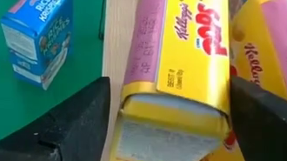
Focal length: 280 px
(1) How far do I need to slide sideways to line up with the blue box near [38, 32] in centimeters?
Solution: 11.7 centimetres to the left
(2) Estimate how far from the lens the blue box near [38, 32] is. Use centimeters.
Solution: 27.0 centimetres
